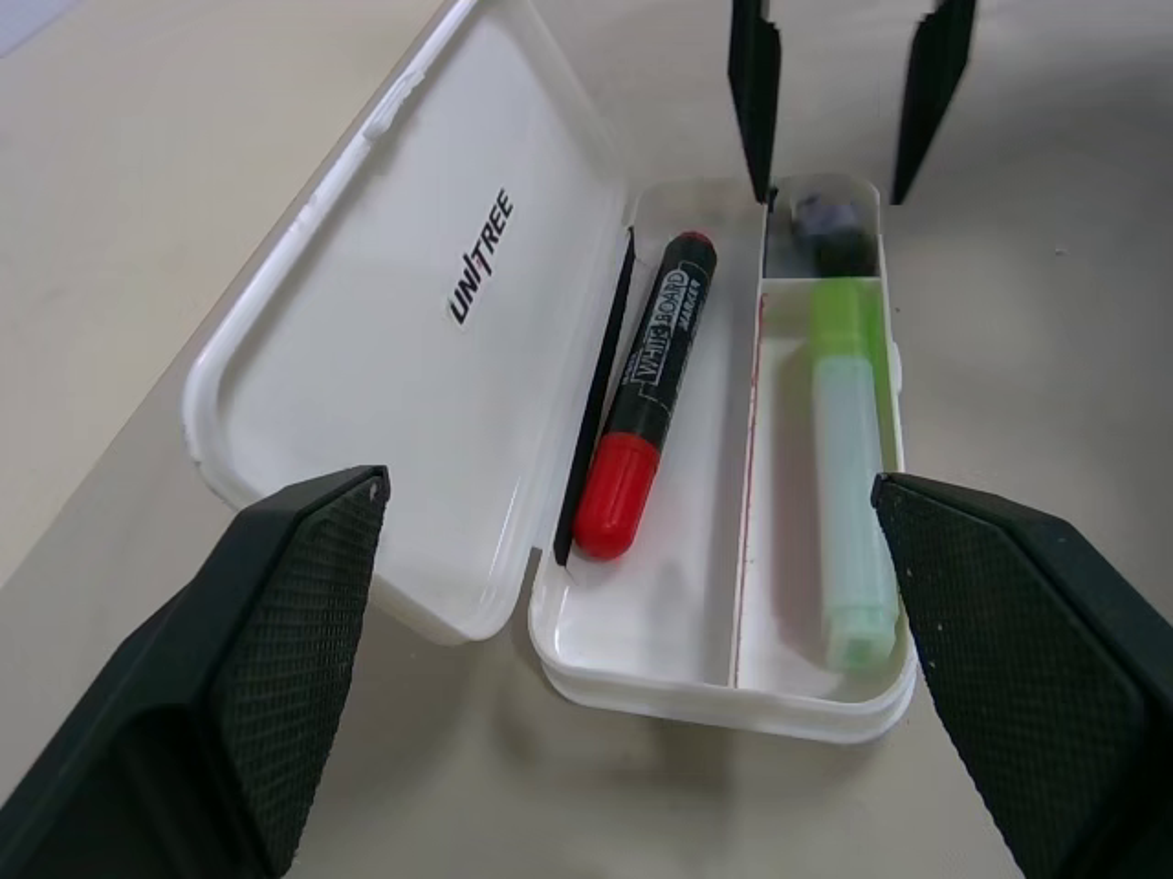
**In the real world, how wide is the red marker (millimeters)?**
16 millimetres

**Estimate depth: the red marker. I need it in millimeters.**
195 millimetres

